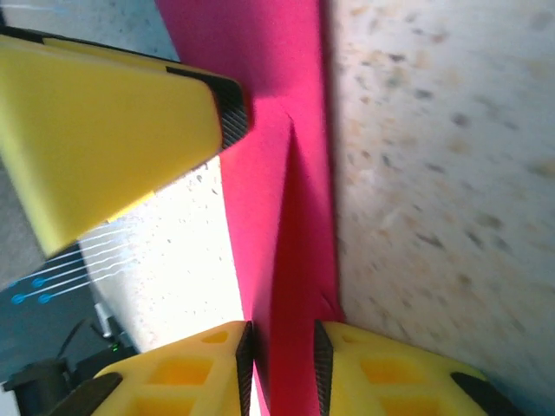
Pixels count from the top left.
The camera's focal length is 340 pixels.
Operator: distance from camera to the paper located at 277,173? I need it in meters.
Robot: 0.092 meters
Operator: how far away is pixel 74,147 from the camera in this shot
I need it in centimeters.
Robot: 5.6 centimeters
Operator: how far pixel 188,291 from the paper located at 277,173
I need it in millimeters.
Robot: 125 millimeters
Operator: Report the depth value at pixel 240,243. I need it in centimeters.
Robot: 11.9 centimeters
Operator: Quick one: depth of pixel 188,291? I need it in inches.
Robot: 7.6 inches
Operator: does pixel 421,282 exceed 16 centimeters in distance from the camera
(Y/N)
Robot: N
